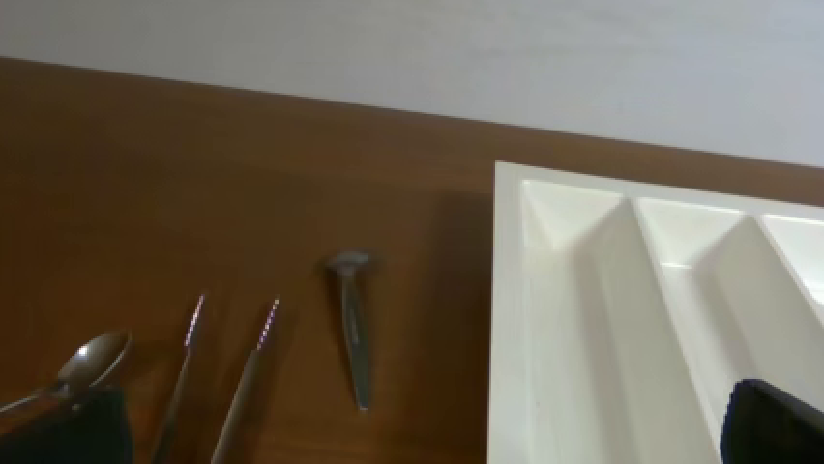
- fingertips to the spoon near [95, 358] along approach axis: 6.6in
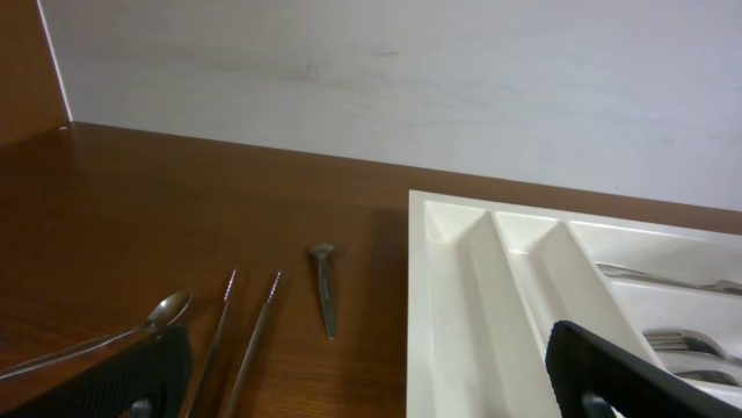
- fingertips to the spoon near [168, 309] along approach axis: 6.6in
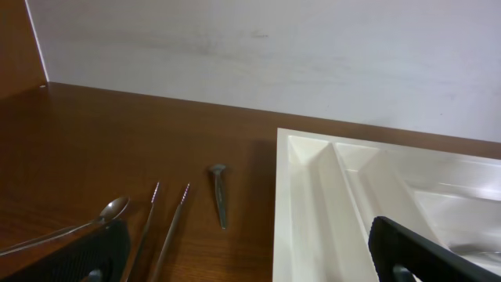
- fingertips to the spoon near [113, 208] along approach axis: 6.6in
